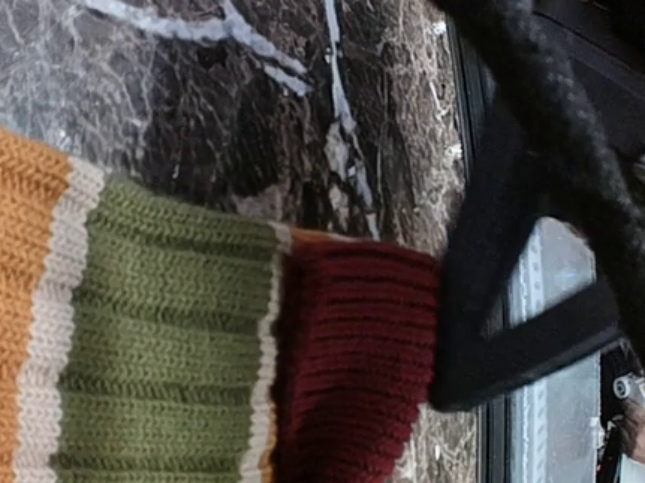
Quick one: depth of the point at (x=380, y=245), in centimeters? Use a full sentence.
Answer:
The point at (x=380, y=245) appears at a camera distance of 9.2 centimeters.
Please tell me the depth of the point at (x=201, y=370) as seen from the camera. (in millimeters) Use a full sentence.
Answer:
From where the picture was taken, the point at (x=201, y=370) is about 71 millimeters away.
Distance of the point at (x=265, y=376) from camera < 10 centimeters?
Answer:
yes
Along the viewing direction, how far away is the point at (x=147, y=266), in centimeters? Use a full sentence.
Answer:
The estimated depth of the point at (x=147, y=266) from the camera is 6.8 centimeters.
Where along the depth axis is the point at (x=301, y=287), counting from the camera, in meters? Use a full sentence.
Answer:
In camera coordinates, the point at (x=301, y=287) has a depth of 0.087 meters.
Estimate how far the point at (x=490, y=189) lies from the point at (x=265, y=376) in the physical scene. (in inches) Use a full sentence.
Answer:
The vector from the point at (x=265, y=376) to the point at (x=490, y=189) has a length of 2.3 inches.
